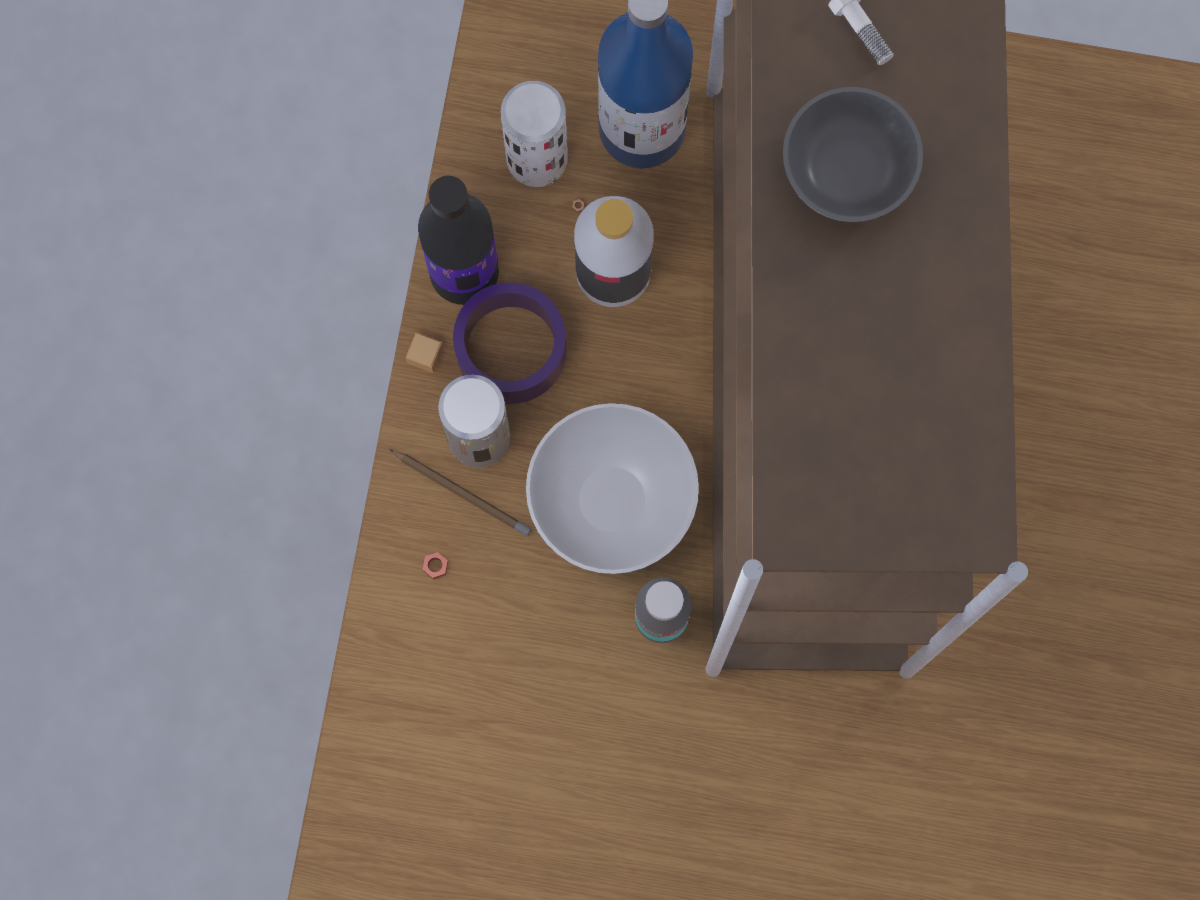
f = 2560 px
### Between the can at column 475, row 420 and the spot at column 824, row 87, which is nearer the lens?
Of the spot at column 824, row 87 and the can at column 475, row 420, the one in front from the camera's view is the spot at column 824, row 87.

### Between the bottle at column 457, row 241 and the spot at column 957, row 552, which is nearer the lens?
Of the spot at column 957, row 552 and the bottle at column 457, row 241, the one in front from the camera's view is the spot at column 957, row 552.

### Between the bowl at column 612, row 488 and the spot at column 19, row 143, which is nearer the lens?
Of the spot at column 19, row 143 and the bowl at column 612, row 488, the one in front from the camera's view is the bowl at column 612, row 488.

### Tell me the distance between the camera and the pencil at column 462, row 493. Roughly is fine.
Along the camera's viewing axis, the pencil at column 462, row 493 is 2.2 meters out.

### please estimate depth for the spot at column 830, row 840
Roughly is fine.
From where the picture was taken, the spot at column 830, row 840 is about 2.1 meters away.

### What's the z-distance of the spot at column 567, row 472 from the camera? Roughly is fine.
The camera is separated from the spot at column 567, row 472 by 2.2 meters.

